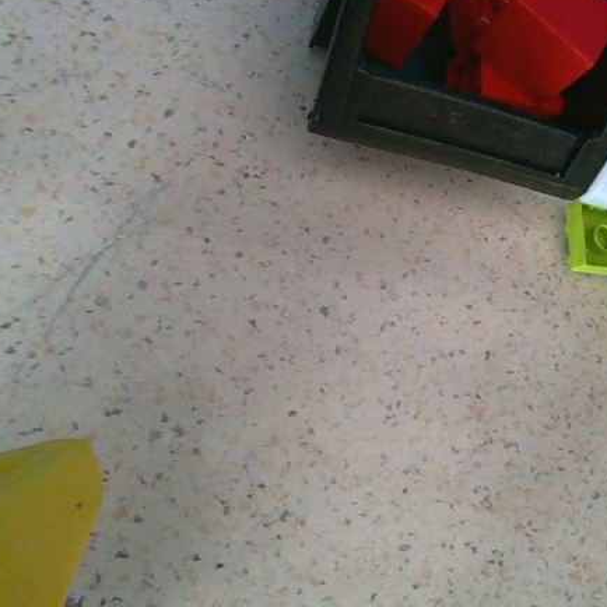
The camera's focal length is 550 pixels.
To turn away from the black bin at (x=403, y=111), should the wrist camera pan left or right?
left
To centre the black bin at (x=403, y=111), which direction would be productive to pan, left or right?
right
